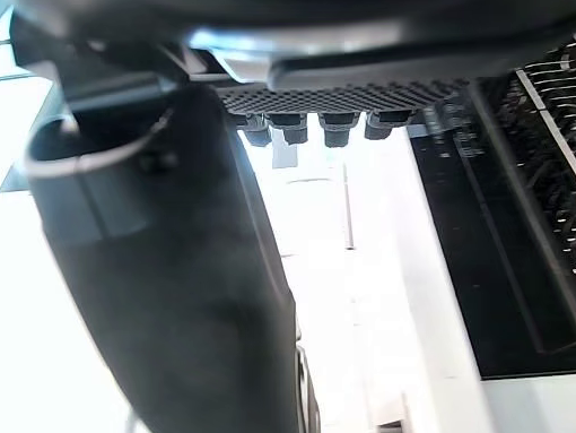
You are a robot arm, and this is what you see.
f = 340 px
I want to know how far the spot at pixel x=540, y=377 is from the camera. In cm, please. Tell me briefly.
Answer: The distance between the lens and the spot at pixel x=540, y=377 is 26.9 centimetres.
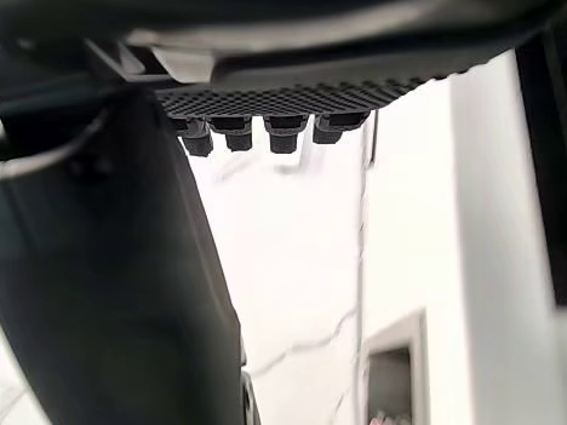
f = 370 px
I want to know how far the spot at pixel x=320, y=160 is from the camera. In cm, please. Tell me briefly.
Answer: The distance between the lens and the spot at pixel x=320, y=160 is 87.3 centimetres.
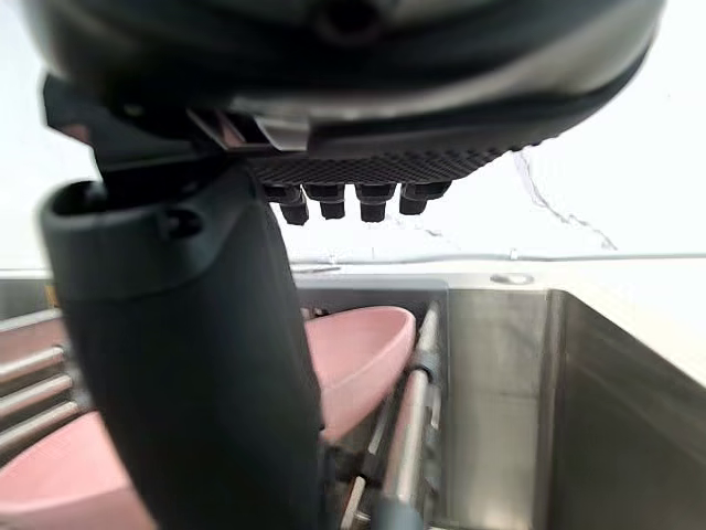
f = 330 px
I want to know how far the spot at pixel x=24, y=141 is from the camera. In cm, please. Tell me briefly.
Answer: The distance between the lens and the spot at pixel x=24, y=141 is 51.5 centimetres.
